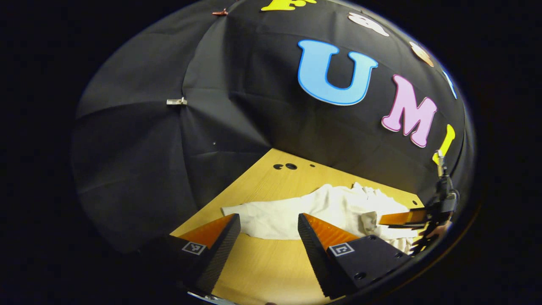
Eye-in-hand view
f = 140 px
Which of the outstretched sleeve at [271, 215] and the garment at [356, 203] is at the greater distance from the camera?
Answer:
the garment
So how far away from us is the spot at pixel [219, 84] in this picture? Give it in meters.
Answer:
0.506m
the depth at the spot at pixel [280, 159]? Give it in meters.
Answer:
0.644m
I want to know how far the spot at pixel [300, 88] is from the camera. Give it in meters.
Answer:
0.475m
